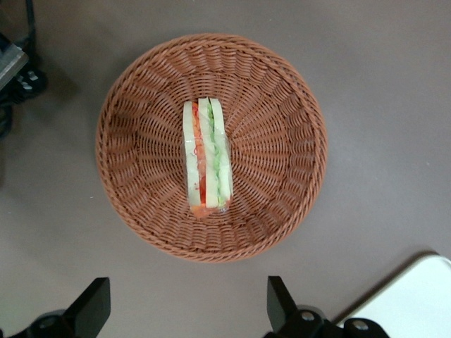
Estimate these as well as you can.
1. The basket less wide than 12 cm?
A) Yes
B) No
B
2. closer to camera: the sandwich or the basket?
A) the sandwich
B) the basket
A
